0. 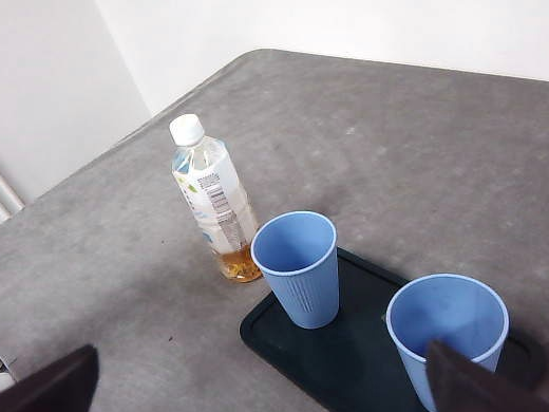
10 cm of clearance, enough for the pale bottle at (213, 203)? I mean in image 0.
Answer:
yes
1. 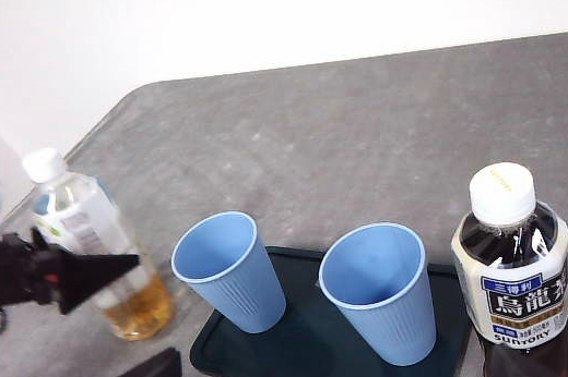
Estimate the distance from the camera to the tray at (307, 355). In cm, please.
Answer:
45.7
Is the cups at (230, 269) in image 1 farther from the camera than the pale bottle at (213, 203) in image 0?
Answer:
no
